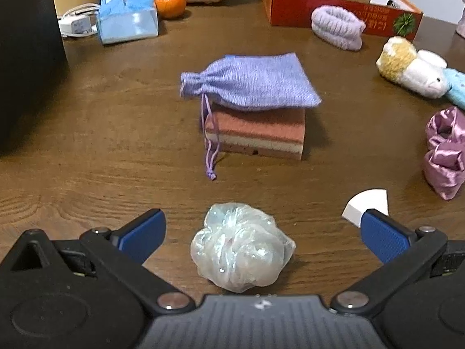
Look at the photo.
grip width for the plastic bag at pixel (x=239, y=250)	60 millimetres
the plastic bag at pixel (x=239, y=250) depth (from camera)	183 millimetres
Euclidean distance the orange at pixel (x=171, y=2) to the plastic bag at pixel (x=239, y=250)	496 millimetres
